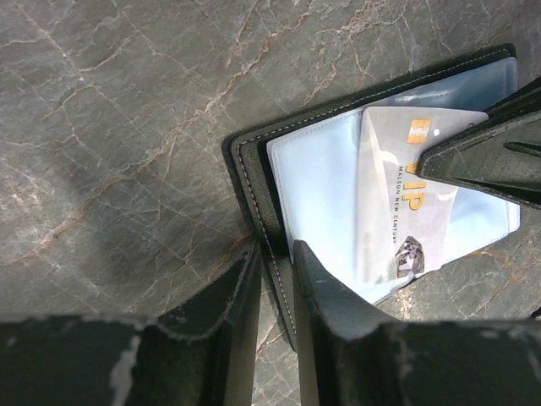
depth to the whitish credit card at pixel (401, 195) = 17.1 cm
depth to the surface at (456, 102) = 17.1 cm
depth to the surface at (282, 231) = 15.4 cm
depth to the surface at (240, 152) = 13.6 cm
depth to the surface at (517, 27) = 18.7 cm
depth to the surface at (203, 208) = 14.0 cm
